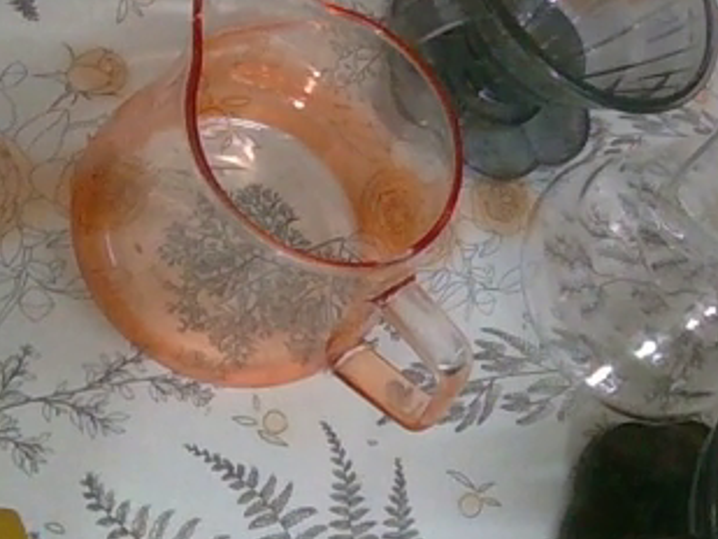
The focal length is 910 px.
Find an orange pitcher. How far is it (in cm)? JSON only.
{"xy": [266, 193], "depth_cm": 30.7}
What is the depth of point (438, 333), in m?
0.237
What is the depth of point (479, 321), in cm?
33.3
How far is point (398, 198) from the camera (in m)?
0.308
